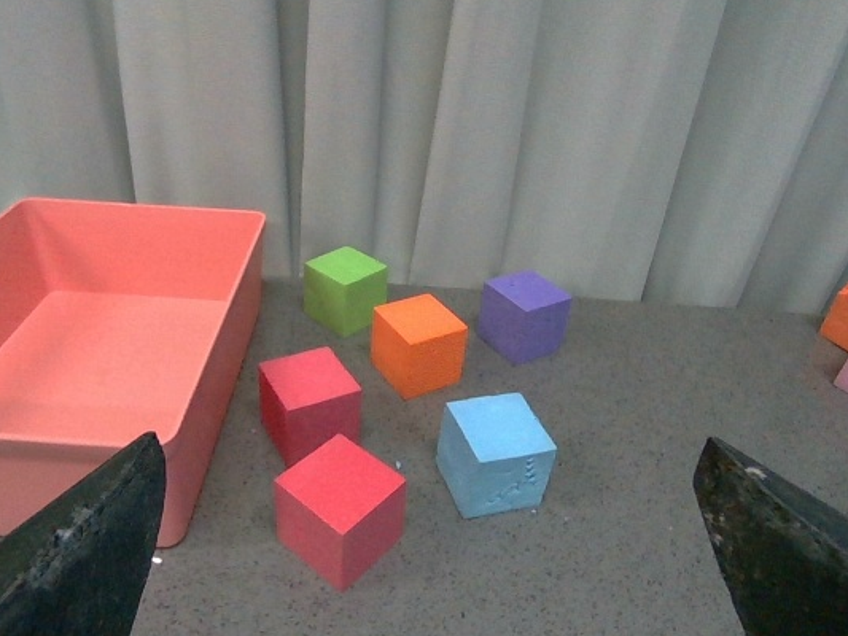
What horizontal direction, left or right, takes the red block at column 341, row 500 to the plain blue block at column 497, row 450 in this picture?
right
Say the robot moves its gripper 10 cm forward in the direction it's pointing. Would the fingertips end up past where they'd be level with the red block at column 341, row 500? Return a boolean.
false
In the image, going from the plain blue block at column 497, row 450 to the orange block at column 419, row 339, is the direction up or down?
up
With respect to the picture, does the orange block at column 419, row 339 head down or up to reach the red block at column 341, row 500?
down
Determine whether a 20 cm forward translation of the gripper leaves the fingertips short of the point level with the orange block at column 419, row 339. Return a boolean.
true
